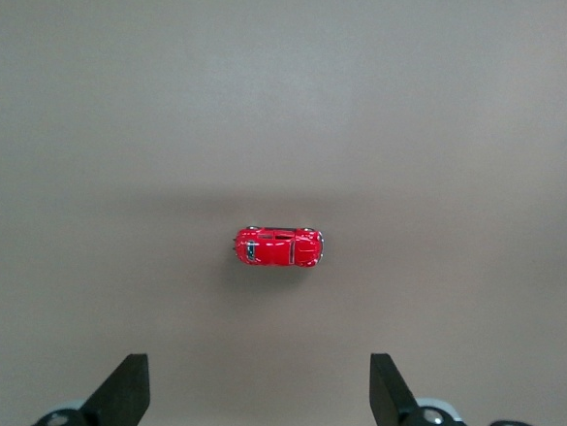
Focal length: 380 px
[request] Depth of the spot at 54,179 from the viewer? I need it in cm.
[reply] 47.5 cm
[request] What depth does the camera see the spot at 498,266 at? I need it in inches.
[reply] 20.0 in
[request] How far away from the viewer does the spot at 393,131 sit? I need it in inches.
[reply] 18.4 in
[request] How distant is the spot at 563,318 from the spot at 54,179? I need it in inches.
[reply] 28.1 in
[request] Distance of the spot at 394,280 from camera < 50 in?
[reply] Yes
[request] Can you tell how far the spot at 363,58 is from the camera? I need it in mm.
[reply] 452 mm
